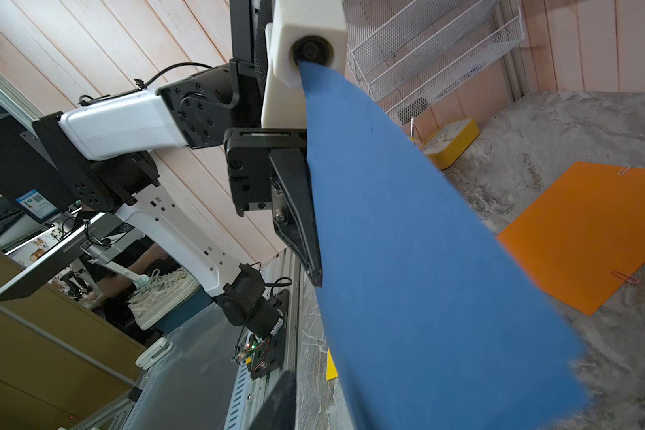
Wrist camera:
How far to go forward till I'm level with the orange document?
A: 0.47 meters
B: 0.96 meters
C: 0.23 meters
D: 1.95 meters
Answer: C
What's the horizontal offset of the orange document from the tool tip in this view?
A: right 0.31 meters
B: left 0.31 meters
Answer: A
